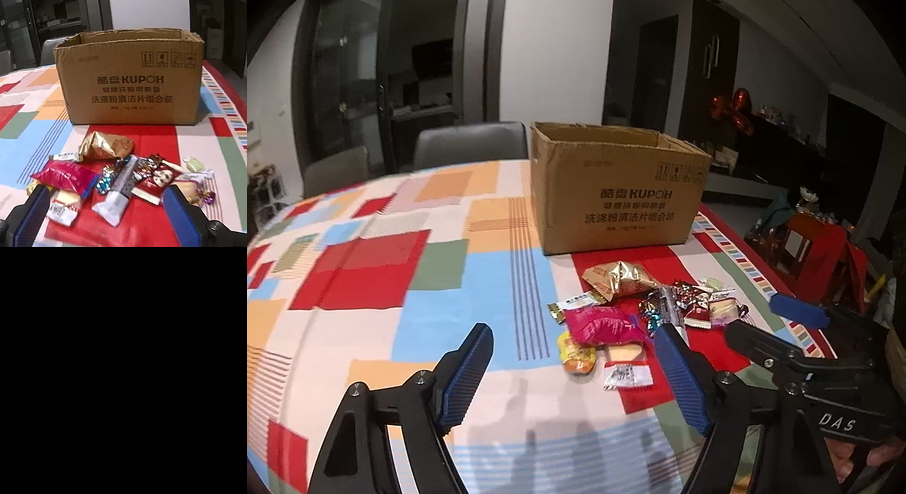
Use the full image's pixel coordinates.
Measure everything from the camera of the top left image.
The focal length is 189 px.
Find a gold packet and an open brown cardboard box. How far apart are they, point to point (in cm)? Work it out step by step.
Gold packet: at (105, 145), depth ~ 24.9 cm
Open brown cardboard box: at (131, 83), depth ~ 28.3 cm
Gap in the image plane ~ 10.2 cm
Depth gap = 28.3 - 24.9 = 3.4 cm
Total distance = sqrt(gap in the image plane**2 + depth gap**2) = sqrt(10.2**2 + 3.4**2) = 10.8 cm
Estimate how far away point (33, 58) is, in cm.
168.0
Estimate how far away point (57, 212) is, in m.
0.21
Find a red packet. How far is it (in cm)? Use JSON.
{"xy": [161, 176], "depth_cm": 21.6}
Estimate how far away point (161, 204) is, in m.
0.21
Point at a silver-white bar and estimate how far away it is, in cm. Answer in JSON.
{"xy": [119, 192], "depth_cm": 21.0}
